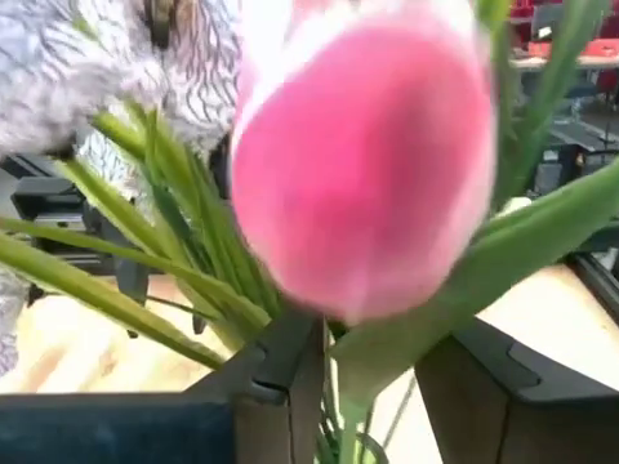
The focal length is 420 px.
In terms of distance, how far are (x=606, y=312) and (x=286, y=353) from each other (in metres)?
0.476

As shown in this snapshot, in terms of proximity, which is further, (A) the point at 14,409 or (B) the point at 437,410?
(B) the point at 437,410

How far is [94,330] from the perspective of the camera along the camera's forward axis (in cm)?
45.5

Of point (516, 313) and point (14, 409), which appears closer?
point (14, 409)

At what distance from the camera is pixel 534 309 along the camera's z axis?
432 millimetres

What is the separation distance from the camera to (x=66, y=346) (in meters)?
0.436

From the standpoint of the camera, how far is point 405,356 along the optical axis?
0.279ft

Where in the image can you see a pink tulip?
[364,169]

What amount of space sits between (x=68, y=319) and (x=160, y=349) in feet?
0.444

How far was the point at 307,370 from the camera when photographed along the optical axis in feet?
0.246

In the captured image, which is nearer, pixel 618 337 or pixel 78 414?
pixel 78 414

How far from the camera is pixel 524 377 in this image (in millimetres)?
62

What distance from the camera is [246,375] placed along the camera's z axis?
62 mm

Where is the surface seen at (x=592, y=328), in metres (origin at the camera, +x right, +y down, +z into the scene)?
(0.283, 0.096, 0.400)

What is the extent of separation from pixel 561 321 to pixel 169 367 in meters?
0.393

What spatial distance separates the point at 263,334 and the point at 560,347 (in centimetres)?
40.2

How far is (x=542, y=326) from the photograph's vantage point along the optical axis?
1.337 ft

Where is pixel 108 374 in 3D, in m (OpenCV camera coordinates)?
(-0.188, 0.134, 0.396)
